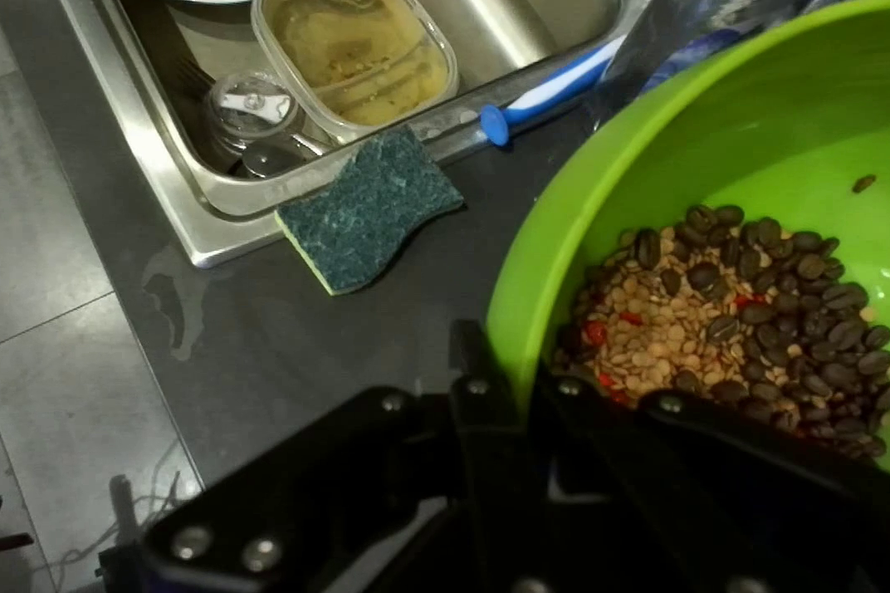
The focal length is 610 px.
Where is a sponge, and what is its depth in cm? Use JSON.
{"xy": [349, 225], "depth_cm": 38.3}
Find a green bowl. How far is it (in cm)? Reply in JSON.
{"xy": [781, 121], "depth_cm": 20.3}
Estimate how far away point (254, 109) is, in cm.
55.3
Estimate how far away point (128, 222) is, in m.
0.393
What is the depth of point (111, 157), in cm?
40.7
